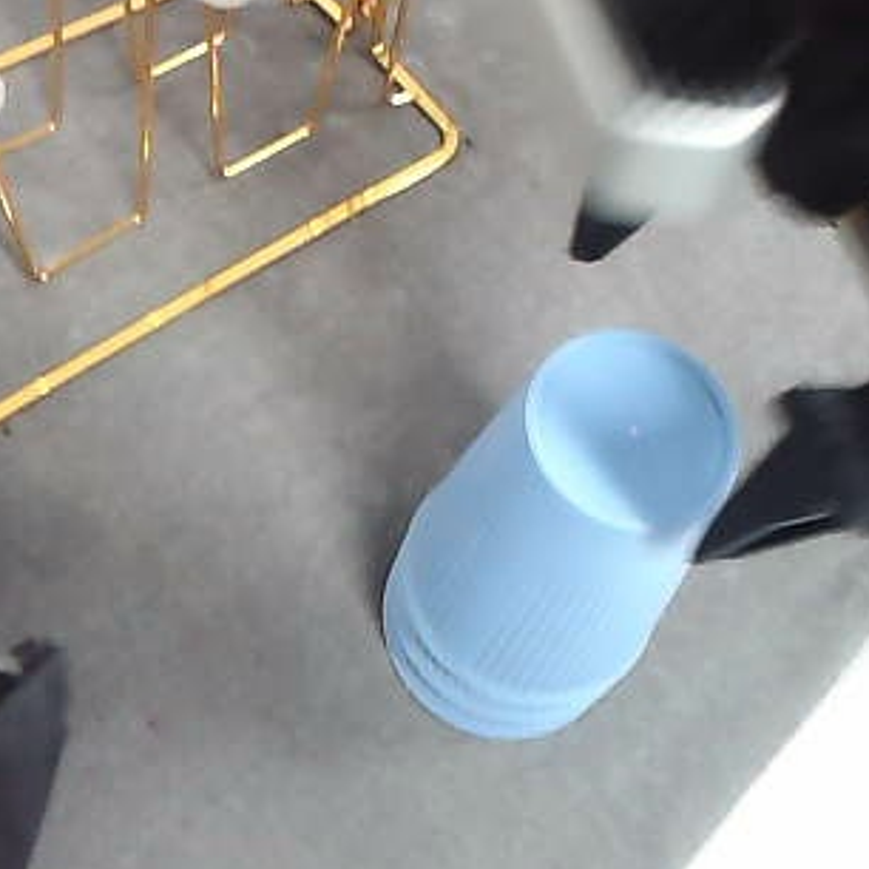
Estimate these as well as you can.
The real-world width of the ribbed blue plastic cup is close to 7 cm.
